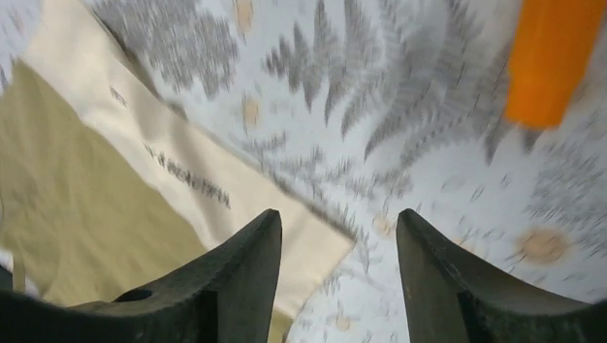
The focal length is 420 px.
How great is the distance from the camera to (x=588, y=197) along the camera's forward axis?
19.1 cm

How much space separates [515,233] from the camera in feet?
0.69

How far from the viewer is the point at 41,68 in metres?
0.34

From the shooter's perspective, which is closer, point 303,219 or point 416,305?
point 416,305

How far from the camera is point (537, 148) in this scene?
195 millimetres

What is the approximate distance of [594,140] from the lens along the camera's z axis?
184 millimetres

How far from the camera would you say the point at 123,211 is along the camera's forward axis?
1.104 feet

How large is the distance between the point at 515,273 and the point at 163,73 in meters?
0.25

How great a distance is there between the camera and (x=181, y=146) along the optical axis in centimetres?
29.5

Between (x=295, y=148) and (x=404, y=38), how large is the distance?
0.298 ft

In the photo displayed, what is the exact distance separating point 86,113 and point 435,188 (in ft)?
0.85

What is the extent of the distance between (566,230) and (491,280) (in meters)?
0.15

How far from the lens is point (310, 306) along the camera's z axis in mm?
281

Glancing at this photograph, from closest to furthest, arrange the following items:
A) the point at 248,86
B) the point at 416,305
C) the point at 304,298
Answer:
1. the point at 416,305
2. the point at 248,86
3. the point at 304,298

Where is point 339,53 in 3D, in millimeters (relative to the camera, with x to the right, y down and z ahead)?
(20, -65, 229)

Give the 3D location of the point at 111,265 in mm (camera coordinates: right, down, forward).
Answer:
(-157, 77, 360)

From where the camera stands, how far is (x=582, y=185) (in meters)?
0.19

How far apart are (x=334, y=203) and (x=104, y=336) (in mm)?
210

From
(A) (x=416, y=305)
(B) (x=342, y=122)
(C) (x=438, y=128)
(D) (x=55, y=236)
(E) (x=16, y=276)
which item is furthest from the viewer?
(E) (x=16, y=276)

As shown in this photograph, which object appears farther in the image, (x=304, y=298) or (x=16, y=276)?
(x=16, y=276)

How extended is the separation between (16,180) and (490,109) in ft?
1.28

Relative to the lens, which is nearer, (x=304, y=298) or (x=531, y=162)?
(x=531, y=162)

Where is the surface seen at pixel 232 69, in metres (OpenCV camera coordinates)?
(-0.043, -0.063, 0.262)
